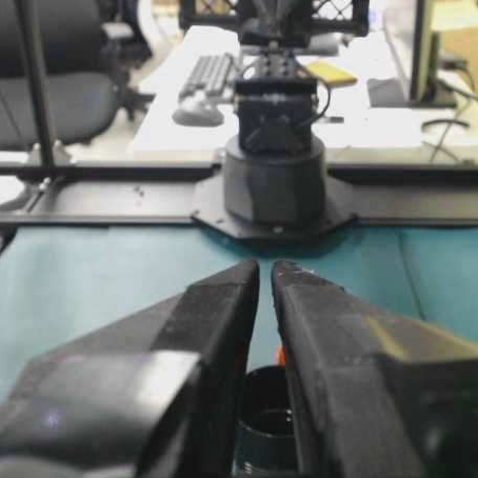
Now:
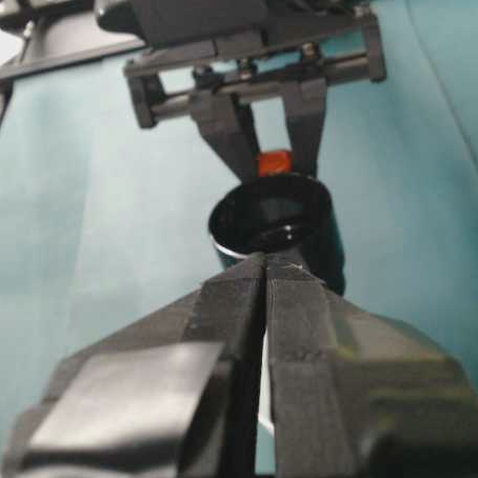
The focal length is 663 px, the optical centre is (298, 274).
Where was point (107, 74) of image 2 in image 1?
[111, 241]
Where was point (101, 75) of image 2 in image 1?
[105, 241]
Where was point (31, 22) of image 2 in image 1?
[48, 178]
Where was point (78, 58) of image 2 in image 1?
[86, 220]
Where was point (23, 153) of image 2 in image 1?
[10, 296]
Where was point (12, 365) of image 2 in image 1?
out of view
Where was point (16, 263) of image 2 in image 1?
out of view
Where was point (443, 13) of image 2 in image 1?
[435, 253]
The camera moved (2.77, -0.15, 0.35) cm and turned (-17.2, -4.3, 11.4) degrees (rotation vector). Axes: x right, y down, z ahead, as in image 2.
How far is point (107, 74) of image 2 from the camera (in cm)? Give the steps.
In image 1: (111, 241)
Lens distortion: small
Corrected for the turn = (111, 241) rotated by (17.2, 4.3, -11.4) degrees = (132, 71)
Shift in x = 132 - 107 = 25 px
Pixels from centre = 132 - 298 = -166 px
Depth = (focal length · move right - pixels from centre · move ahead) / shift = (663 · 2.77 - (-166) · 0.35) / 25 = (1836.51 - (-58.1)) / 25 = 1894.61 / 25 = 75.8 cm
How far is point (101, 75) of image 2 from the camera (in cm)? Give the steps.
In image 1: (105, 241)
Lens distortion: small
Corrected for the turn = (105, 241) rotated by (17.2, 4.3, -11.4) degrees = (126, 73)
Shift in x = 126 - 101 = 25 px
Pixels from centre = 126 - 298 = -172 px
Depth = (focal length · move right - pixels from centre · move ahead) / shift = (663 · 2.77 - (-172) · 0.35) / 25 = (1836.51 - (-60.2)) / 25 = 1896.71 / 25 = 75.9 cm
